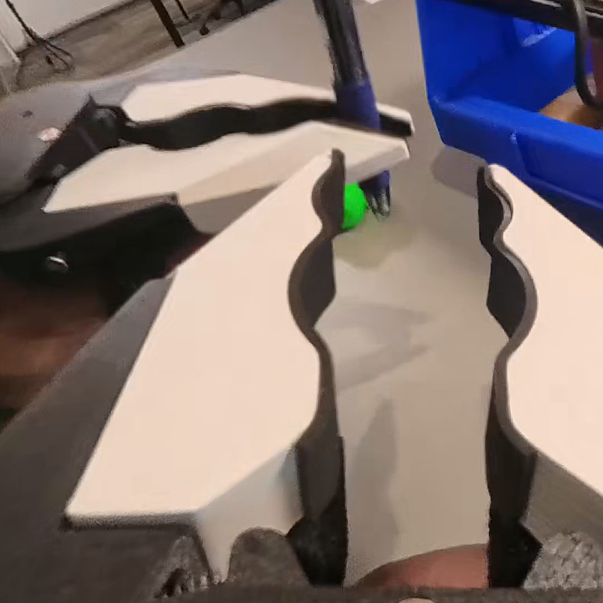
Looking at this photo, would you say point (131, 40) is nearer to the camera than point (566, 372)?
=> Nope
Point (304, 487) vs point (404, 470), which is nearer the lens?
=> point (304, 487)
depth of point (141, 481)
Answer in cm.
=> 7.3
How much farther into the scene does point (116, 127) lie than point (297, 115)? Answer in cm.
=> 2.9
